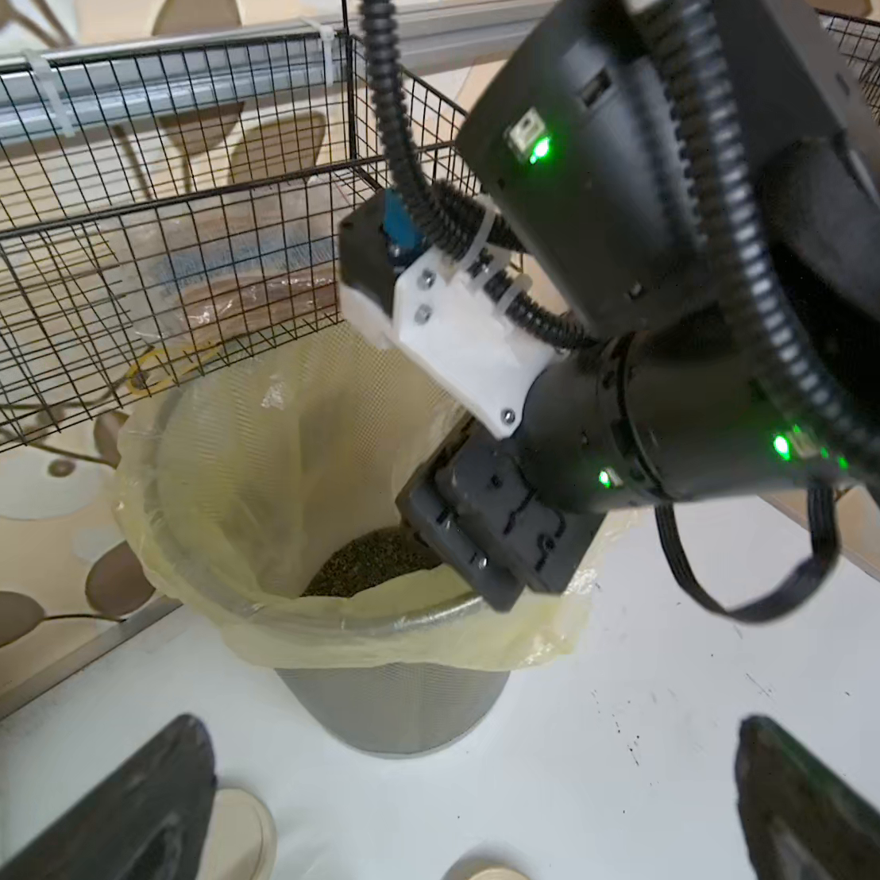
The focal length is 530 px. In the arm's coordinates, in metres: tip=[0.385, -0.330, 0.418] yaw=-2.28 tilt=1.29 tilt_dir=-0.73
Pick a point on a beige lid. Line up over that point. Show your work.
Beige lid: at (236, 866)
Spot straight below the gripper: below the picture
Gap right in the picture: about -0.158 m
Gap up in the picture: about 0.053 m
Picture right, in the arm's axes = (cos(yaw), sin(yaw)) = (cos(-2.28), sin(-2.28)) = (-0.651, -0.759)
Picture up, in the arm's axes = (-sin(yaw), cos(yaw)) = (0.759, -0.651)
Move = gap right * picture right + gap up * picture up = -0.158 * (-0.651, -0.759) + 0.053 * (0.759, -0.651) = (0.143, 0.085) m
New position = tip + move = (0.385, -0.330) + (0.143, 0.085) = (0.528, -0.245) m
Length of the move = sqrt(0.143^2 + 0.085^2) = 0.166 m
Lined up to begin with (within 0.02 m)? 0.166 >= 0.02, so no
